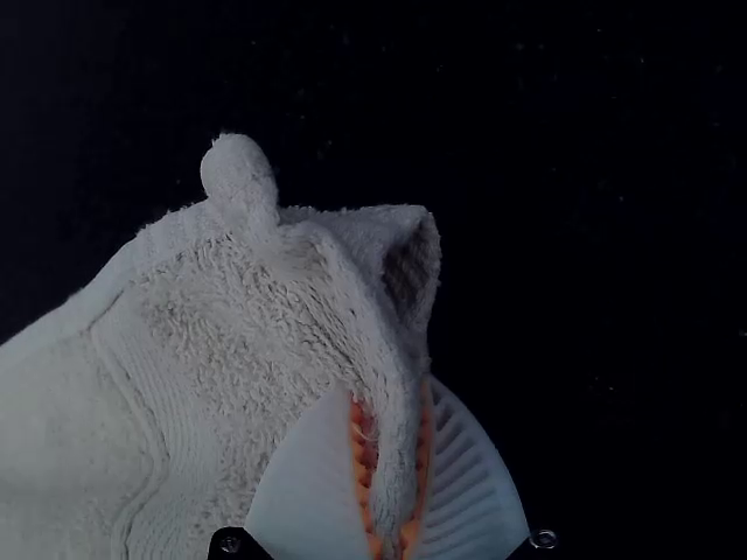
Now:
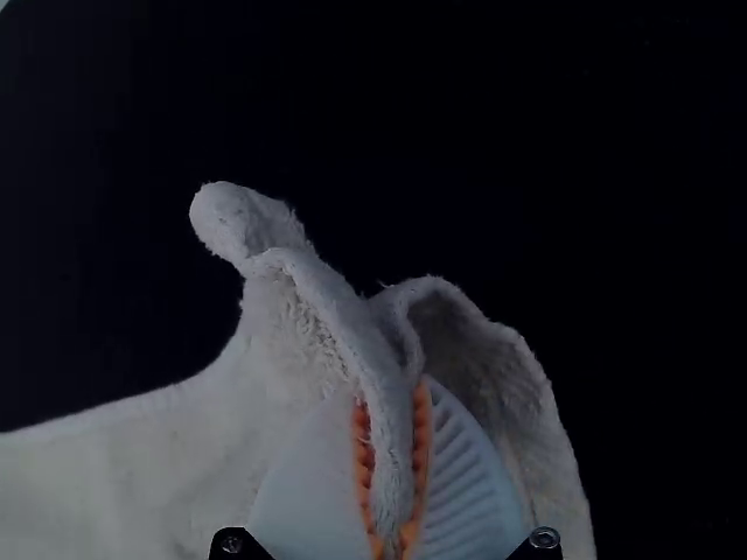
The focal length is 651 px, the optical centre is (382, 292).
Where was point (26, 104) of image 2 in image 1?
out of view
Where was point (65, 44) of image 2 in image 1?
out of view
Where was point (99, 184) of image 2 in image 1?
[24, 113]
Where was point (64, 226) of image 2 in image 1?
out of view
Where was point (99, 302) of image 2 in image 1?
[15, 235]
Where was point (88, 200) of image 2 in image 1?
[14, 131]
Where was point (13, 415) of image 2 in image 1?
out of view
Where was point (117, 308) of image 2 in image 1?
[28, 238]
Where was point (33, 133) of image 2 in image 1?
out of view
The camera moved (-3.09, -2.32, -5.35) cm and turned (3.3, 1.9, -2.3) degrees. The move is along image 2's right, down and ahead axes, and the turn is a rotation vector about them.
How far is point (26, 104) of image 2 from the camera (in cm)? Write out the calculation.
Same point in image 1: out of view, so can't triangulate
Estimated depth ≈ 35.8 cm
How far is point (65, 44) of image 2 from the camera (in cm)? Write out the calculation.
Same point in image 1: out of view, so can't triangulate
Estimated depth ≈ 34.3 cm
